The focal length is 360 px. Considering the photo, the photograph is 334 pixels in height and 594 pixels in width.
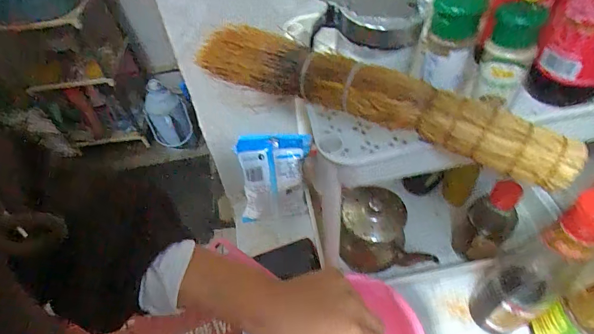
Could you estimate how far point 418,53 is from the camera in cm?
31.7

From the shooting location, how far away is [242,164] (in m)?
0.515

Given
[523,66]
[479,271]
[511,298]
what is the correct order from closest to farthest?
[523,66]
[511,298]
[479,271]

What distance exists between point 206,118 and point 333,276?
1.113 feet

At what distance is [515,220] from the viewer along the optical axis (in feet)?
1.477

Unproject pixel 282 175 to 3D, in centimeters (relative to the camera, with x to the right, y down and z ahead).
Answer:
(-2.2, 1.3, 53.1)

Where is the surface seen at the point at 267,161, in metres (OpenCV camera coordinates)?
(-0.043, -0.008, 0.522)

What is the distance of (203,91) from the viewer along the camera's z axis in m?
0.485

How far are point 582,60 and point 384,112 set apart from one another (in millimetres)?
187

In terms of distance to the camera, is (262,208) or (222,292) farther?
(262,208)

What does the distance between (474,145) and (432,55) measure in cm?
10.9

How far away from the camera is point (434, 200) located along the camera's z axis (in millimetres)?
578

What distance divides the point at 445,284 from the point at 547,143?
1.058 ft

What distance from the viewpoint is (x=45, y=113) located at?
476 mm

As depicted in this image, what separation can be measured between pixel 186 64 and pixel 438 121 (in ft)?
1.053

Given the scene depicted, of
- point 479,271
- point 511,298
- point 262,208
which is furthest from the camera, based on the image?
point 262,208

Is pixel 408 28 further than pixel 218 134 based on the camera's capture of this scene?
No

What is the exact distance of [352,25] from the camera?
315 millimetres

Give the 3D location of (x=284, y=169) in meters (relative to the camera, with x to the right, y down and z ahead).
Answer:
(-0.018, 0.004, 0.527)

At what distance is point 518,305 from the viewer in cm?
39.4

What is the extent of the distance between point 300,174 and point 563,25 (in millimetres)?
343

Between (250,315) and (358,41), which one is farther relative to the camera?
(358,41)

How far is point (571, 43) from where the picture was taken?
0.299m
